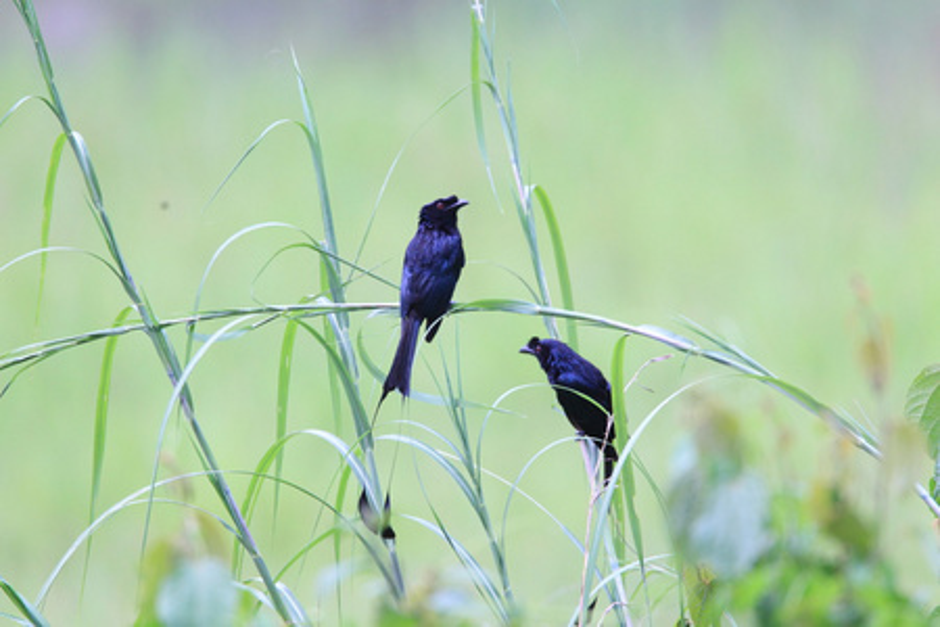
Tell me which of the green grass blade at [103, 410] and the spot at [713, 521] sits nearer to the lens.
spot at [713, 521]
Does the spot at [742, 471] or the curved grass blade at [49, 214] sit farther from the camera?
curved grass blade at [49, 214]
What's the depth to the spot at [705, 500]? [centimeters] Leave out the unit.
136
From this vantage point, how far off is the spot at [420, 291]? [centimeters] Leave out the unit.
258
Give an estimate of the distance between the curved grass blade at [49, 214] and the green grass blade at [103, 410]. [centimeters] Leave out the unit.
27
